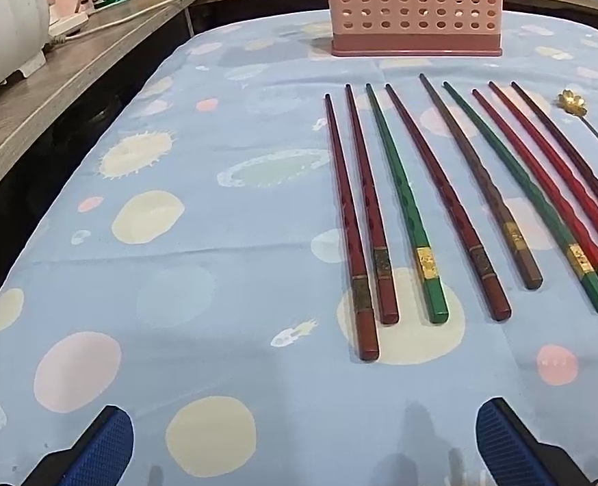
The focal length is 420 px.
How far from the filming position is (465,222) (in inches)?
8.05

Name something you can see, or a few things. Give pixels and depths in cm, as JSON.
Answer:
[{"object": "blue spotted tablecloth", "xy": [198, 289], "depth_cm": 20.0}, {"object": "pink perforated utensil holder", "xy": [412, 1], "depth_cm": 35.8}]

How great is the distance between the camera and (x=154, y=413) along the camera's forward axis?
153 mm

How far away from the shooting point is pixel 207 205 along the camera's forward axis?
0.815ft

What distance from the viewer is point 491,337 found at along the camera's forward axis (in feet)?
0.52

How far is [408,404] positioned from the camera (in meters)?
0.14

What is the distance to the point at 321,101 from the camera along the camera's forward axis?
1.077 ft

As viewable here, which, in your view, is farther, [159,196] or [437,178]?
[159,196]

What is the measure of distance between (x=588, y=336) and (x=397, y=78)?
0.27 meters

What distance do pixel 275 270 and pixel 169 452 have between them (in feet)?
0.33

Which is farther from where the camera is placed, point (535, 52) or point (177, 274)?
point (535, 52)

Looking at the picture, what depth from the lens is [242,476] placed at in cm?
13.1

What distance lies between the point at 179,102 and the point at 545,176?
0.32 meters

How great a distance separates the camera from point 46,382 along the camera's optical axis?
169 millimetres

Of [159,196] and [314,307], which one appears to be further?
[159,196]

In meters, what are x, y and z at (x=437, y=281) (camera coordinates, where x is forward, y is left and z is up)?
(0.179, -0.061, -0.016)

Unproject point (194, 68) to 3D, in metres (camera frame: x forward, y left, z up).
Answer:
(0.443, 0.118, 0.201)
